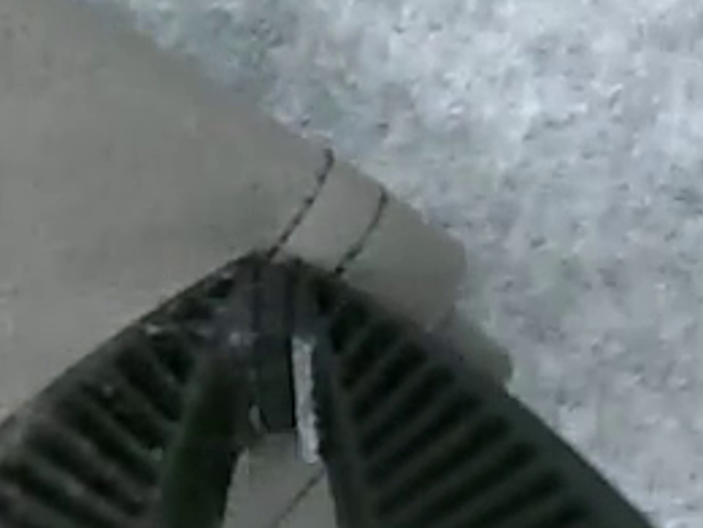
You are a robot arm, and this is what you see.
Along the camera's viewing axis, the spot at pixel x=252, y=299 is 13 centimeters out.
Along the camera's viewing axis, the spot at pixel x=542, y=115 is 13 centimeters out.
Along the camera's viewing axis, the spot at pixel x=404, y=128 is 13 centimeters out.
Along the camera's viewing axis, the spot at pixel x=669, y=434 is 15 centimeters out.
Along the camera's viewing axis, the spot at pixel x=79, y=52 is 13 centimeters out.
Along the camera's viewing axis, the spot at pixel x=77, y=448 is 10 centimeters out.
